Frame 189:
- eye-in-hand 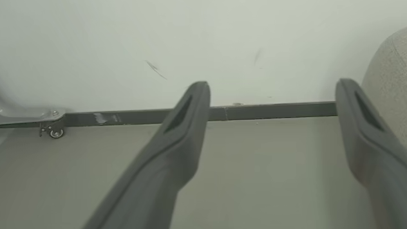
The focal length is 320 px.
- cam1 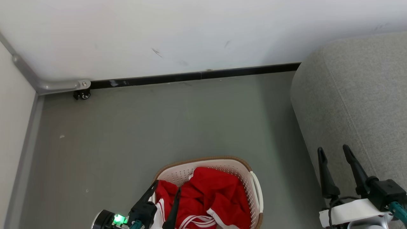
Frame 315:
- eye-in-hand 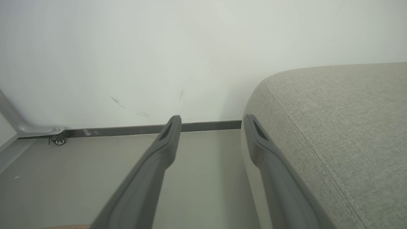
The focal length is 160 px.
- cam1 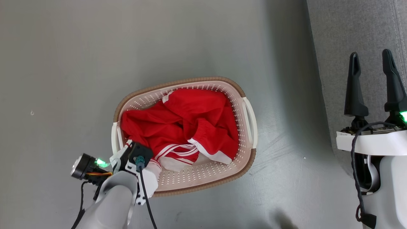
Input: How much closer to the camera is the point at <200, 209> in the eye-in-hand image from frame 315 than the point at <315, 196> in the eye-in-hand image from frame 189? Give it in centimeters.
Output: 18.9 cm
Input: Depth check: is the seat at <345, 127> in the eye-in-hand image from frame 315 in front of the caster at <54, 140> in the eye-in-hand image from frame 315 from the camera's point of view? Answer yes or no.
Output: yes
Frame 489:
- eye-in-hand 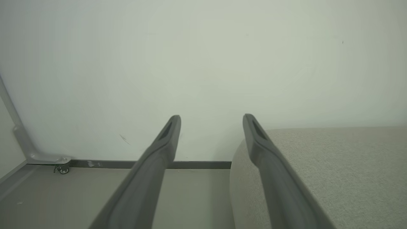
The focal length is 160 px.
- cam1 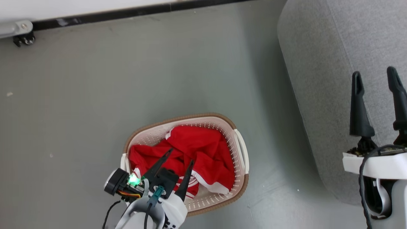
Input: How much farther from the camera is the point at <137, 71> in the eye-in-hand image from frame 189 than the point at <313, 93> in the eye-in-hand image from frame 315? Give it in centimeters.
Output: 60.6 cm
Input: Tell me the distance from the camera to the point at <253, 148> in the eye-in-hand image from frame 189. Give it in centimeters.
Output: around 79.8 cm
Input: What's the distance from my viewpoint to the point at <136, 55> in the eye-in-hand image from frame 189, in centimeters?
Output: around 83.3 cm
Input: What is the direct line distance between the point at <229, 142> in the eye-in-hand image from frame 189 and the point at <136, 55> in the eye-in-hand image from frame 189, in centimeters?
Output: around 32.1 cm
